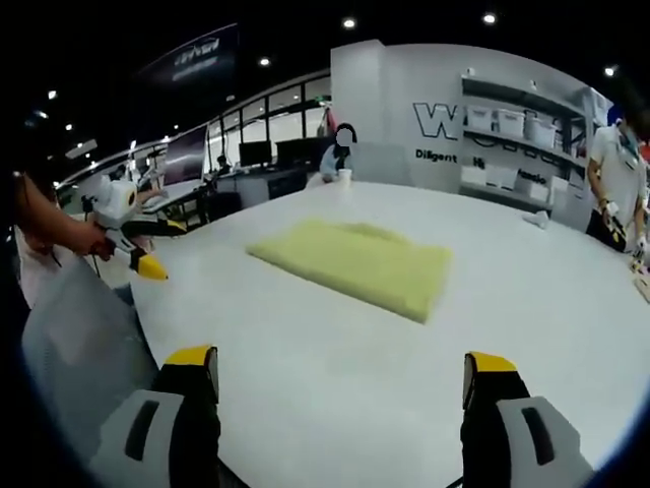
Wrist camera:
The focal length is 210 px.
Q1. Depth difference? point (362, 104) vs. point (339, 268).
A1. ~1885 millimetres

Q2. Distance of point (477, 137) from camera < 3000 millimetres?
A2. yes

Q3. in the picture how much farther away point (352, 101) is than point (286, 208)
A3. ~1530 millimetres

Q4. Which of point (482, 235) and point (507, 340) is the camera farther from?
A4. point (482, 235)

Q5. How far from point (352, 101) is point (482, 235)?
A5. ~2616 millimetres

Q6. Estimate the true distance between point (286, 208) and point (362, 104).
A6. ~2349 millimetres

